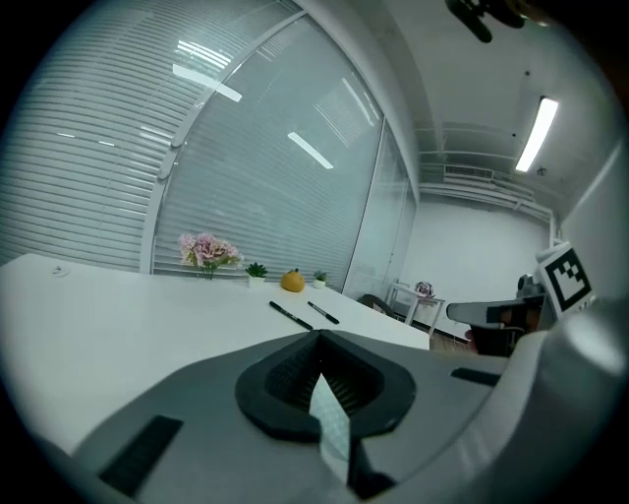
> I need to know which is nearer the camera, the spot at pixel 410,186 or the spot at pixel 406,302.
spot at pixel 410,186
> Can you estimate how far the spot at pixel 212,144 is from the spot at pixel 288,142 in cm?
31
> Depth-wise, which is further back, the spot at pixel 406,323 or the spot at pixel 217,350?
spot at pixel 406,323
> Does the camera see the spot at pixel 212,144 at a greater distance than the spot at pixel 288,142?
no
